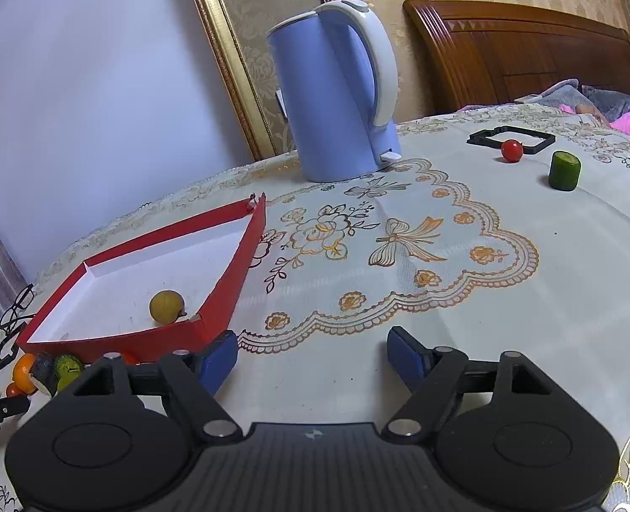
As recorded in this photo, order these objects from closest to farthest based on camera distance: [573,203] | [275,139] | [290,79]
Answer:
[573,203] < [290,79] < [275,139]

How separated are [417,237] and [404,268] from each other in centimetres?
4.0

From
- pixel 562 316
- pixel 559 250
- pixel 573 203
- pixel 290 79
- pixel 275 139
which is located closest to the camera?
pixel 562 316

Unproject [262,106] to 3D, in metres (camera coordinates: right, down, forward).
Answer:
(-0.155, -0.443, 0.848)

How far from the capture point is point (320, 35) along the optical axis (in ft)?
1.033

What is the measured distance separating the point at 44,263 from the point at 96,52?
2.893ft

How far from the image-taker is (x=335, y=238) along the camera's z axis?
280 mm

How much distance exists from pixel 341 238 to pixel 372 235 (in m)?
0.029

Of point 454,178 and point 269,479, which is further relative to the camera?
point 454,178

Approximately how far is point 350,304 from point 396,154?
0.255 m

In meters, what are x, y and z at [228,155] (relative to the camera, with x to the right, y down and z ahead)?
(-0.284, -0.334, 0.978)

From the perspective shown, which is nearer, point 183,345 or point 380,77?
point 183,345

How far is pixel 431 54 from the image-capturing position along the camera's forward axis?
2.660ft

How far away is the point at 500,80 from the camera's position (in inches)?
32.73

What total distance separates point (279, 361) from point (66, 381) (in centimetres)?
17.1

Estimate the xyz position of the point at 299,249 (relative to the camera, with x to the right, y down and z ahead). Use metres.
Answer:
(-0.014, -0.006, 0.283)

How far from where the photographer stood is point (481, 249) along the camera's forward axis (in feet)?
0.671

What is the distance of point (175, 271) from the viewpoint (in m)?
0.322

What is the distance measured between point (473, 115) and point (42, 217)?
4.825 feet

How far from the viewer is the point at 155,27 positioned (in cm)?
72.6

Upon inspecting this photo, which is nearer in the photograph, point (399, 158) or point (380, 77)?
point (380, 77)

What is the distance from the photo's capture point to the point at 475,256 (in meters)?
0.199

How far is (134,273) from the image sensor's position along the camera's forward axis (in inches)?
14.09
